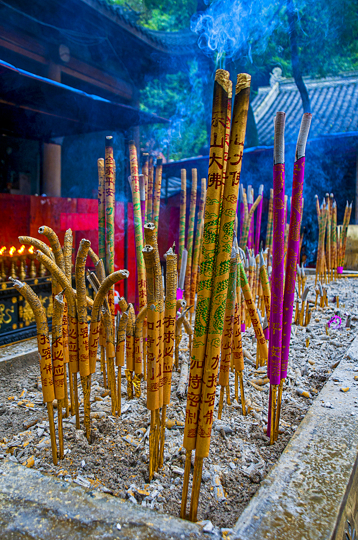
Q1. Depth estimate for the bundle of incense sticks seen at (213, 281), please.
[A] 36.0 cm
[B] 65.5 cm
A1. B

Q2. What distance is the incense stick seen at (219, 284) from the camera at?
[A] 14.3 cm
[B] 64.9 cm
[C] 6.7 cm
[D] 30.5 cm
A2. B

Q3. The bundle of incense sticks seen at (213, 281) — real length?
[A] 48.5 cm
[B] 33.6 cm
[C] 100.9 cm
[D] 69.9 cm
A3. D

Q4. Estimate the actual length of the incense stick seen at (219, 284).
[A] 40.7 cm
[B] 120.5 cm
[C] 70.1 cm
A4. C

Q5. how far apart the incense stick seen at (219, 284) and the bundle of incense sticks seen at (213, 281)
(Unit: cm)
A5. 1.2 cm

